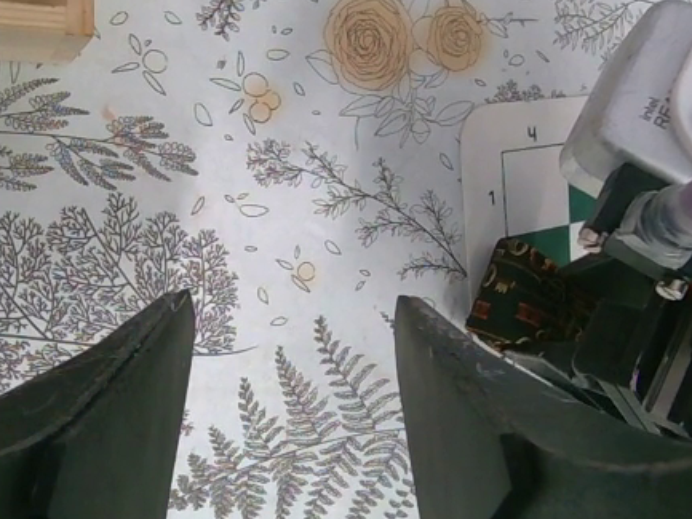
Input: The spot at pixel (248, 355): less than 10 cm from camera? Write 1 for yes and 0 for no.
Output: 0
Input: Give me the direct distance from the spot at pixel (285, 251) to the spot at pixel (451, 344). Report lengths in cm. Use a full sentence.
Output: Going straight from the spot at pixel (285, 251) to the spot at pixel (451, 344) covers 15.1 cm.
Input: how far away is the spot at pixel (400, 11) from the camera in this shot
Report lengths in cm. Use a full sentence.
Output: The distance from the camera to the spot at pixel (400, 11) is 26.9 cm.
